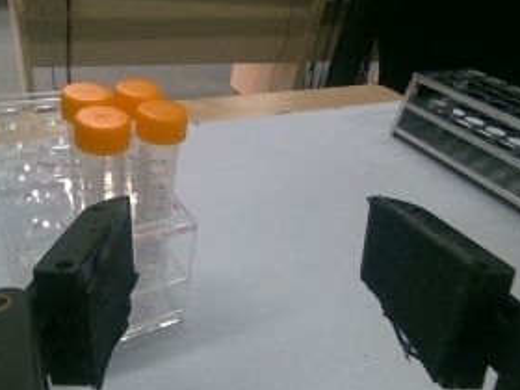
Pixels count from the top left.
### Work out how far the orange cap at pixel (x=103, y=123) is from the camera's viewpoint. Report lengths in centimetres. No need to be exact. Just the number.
15

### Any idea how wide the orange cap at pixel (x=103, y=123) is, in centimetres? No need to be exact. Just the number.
2

